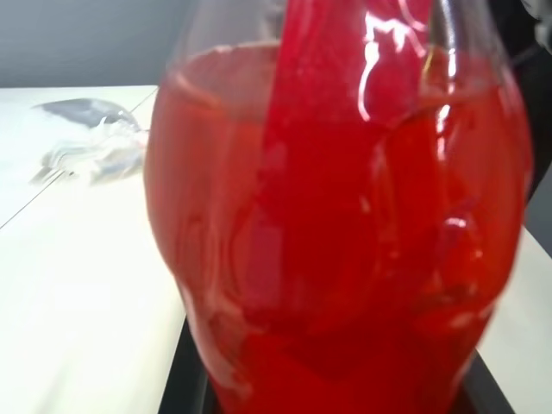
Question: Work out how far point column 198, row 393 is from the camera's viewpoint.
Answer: 2.7 inches

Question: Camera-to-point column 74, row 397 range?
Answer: 6.2 inches

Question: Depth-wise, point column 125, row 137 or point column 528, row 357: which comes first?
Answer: Point column 528, row 357

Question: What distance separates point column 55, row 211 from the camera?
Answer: 11.0 inches

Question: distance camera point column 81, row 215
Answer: 10.8 inches

